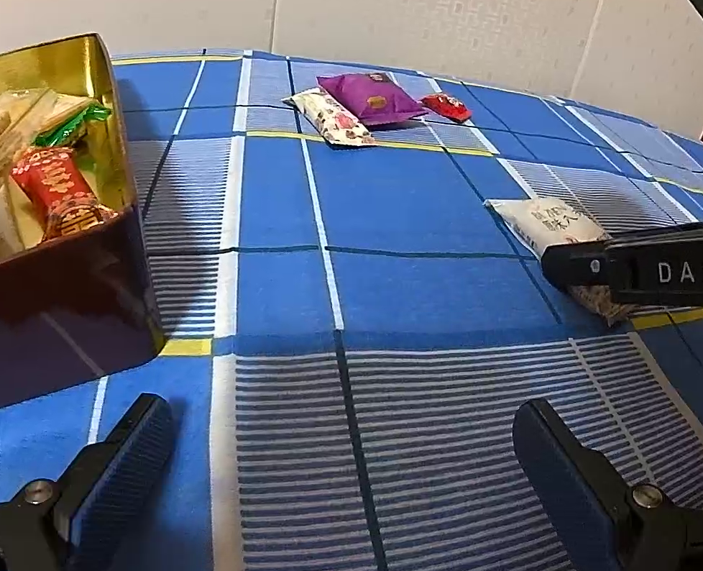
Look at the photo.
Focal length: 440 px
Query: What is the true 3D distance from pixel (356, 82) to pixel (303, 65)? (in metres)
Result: About 0.11 m, straight-line.
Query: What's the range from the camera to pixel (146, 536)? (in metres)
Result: It's 0.09 m away.
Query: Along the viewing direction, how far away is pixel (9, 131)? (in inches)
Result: 4 in, roughly.
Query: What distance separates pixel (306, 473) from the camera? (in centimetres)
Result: Depth: 11 cm.
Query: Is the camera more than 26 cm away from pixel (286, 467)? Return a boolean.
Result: false
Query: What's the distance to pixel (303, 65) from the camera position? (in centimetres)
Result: 36 cm.
